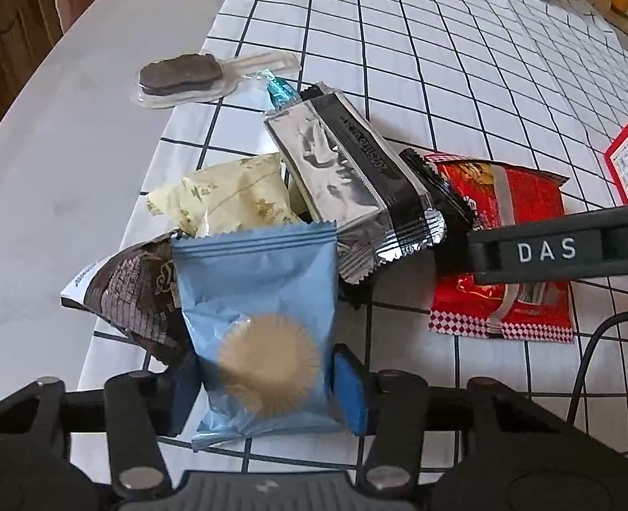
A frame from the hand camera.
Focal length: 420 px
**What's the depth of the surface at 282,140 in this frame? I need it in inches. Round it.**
8 in

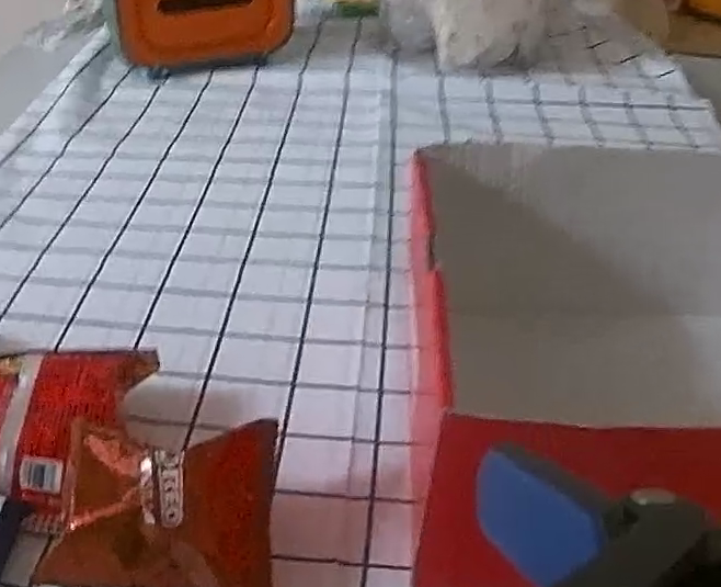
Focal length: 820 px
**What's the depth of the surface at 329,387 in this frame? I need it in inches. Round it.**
17 in

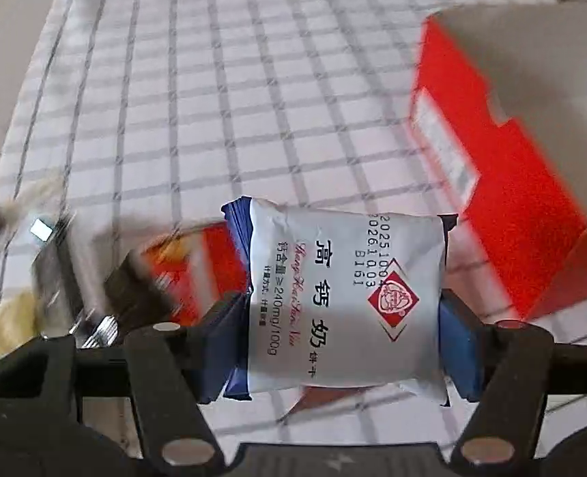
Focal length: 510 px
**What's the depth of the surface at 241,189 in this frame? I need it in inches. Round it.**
15 in

